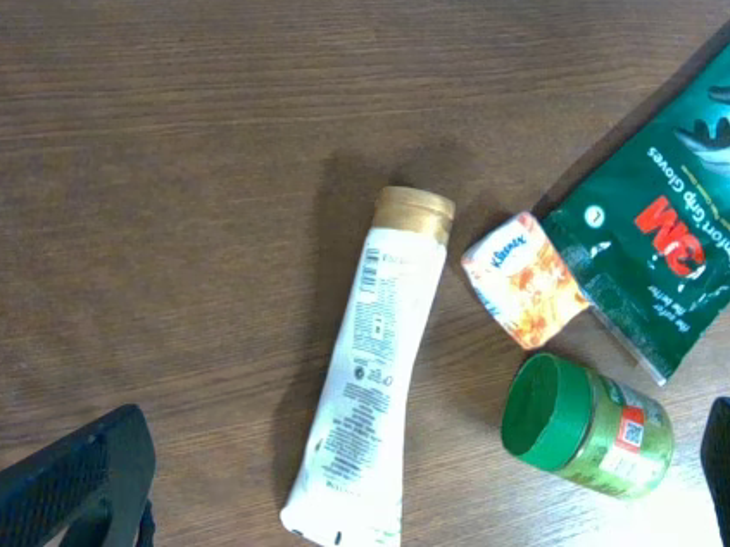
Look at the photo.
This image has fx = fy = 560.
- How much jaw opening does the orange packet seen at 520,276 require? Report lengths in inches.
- roughly 2.3 in
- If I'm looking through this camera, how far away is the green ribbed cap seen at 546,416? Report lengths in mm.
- roughly 316 mm
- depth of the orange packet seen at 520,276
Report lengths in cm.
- roughly 35.2 cm
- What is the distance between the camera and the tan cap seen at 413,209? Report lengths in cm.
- roughly 32.3 cm
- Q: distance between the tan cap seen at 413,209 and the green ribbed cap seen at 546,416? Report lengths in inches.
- roughly 5.5 in
